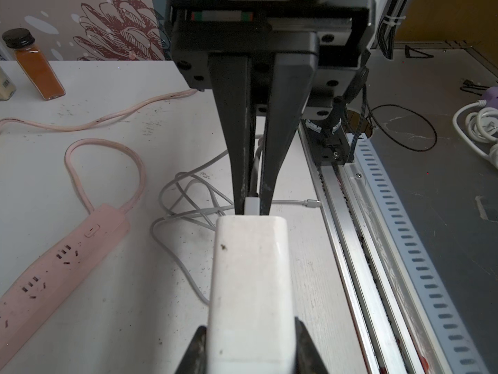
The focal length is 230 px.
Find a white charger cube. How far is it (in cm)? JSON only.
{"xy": [251, 336], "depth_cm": 7.5}
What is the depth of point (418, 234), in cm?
34.2
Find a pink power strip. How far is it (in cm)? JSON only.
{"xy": [11, 316], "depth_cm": 24.4}
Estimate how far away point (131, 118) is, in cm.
46.2
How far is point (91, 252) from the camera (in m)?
0.284
